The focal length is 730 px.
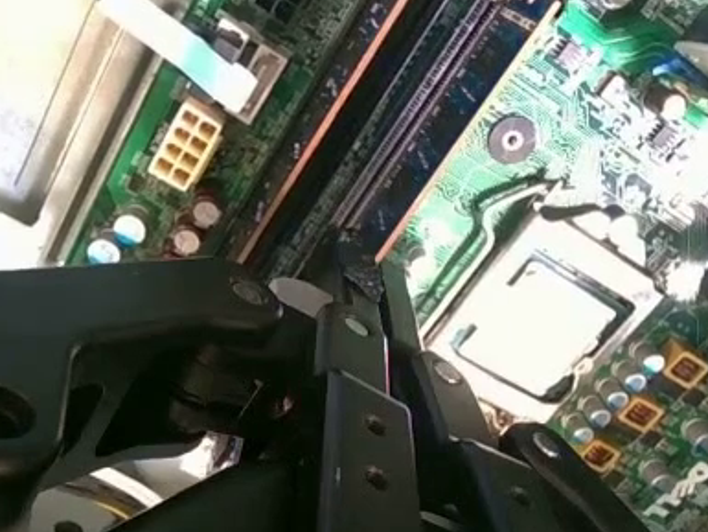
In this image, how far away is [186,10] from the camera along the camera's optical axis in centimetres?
17.3

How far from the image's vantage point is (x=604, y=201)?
0.621ft

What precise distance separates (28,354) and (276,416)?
4.4 centimetres

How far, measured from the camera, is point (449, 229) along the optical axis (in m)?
0.19

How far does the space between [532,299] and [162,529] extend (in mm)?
144

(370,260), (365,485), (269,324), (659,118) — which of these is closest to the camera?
(365,485)

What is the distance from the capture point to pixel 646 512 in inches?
9.43

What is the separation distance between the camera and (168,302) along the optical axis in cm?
9.9

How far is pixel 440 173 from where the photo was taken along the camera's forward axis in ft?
0.59

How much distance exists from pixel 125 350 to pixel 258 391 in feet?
0.09

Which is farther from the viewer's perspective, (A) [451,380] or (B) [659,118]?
(B) [659,118]

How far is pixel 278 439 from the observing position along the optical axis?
0.342 feet

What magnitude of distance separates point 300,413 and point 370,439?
1.5 cm

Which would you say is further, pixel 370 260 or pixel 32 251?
pixel 32 251

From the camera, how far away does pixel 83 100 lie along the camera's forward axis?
18.6 cm

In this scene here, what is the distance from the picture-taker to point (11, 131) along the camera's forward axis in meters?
0.19

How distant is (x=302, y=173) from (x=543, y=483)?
0.316 feet

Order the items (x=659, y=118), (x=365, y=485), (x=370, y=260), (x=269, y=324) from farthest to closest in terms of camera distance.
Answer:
(x=659, y=118), (x=370, y=260), (x=269, y=324), (x=365, y=485)

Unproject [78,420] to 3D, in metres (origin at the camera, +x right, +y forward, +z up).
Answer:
(-0.035, 0.090, -0.020)

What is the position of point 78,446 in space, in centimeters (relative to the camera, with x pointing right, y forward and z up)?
(-3.6, 9.2, -2.4)

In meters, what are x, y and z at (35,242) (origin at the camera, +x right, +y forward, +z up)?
(-0.085, 0.193, 0.006)

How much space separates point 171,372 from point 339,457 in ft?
0.10
